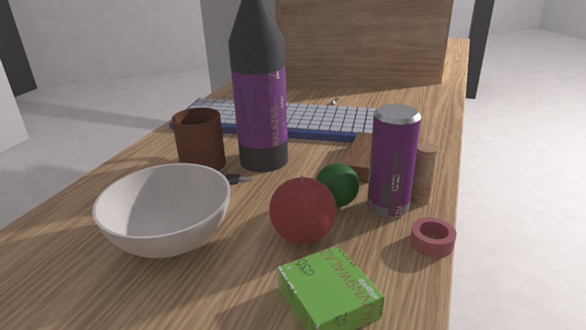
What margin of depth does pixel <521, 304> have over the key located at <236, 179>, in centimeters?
Pixel <521, 304> is 57.7 centimetres farther back.

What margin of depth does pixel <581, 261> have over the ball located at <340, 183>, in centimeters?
Pixel <581, 261> is 81.6 centimetres farther back.

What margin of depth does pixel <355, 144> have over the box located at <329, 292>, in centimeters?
Pixel <355, 144> is 26.5 centimetres farther back.

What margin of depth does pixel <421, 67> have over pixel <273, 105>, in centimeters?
Pixel <421, 67> is 34.6 centimetres farther back.

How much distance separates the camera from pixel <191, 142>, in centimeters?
Around 60.3 centimetres.

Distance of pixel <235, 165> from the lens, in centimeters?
That's 65.4 centimetres.

